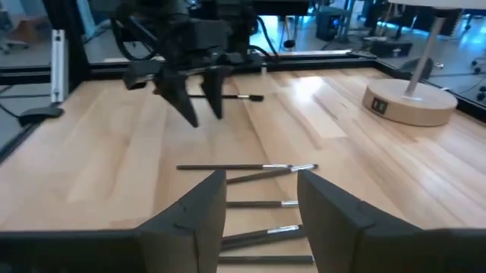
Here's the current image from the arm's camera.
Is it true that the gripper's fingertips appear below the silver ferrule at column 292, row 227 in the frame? No.
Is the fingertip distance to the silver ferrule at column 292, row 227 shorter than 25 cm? Yes.
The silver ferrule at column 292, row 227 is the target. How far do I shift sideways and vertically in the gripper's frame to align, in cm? Right: 3.9 cm, down: 10.6 cm.
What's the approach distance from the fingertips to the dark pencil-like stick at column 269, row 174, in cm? Approximately 16.6 cm.
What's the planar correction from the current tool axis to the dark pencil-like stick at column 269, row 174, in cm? Right: 2.3 cm, down: 8.9 cm.
